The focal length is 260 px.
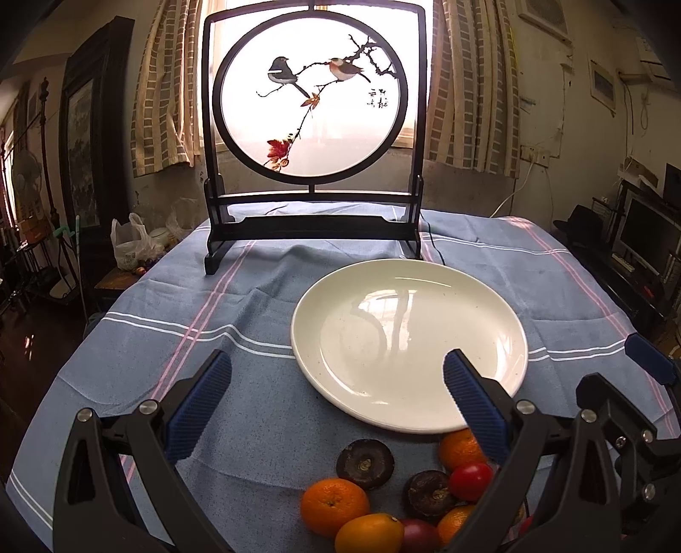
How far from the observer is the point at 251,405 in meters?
0.206

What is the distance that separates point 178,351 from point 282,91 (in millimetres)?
377

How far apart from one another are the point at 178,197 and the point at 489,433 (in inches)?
55.27

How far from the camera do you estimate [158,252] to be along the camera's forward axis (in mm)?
955

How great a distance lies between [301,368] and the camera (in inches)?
8.18

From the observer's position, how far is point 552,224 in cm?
98.7

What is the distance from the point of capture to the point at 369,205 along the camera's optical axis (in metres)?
0.625

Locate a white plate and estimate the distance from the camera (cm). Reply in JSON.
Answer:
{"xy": [507, 323], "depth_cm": 25.5}

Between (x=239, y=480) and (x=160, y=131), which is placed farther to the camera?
(x=160, y=131)

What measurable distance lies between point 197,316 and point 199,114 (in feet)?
3.695

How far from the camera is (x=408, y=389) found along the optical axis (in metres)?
0.220

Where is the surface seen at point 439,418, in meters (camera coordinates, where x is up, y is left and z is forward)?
(-0.114, -0.085, 0.181)

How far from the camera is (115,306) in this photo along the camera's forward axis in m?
0.290

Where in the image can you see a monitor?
(647, 238)

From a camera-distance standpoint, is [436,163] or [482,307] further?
[436,163]

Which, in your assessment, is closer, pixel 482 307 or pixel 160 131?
pixel 482 307

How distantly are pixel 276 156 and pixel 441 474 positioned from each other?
17.11 inches

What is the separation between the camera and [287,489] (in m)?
0.143

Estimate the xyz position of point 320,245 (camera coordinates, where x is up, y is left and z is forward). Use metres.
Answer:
(0.062, 0.029, 0.468)
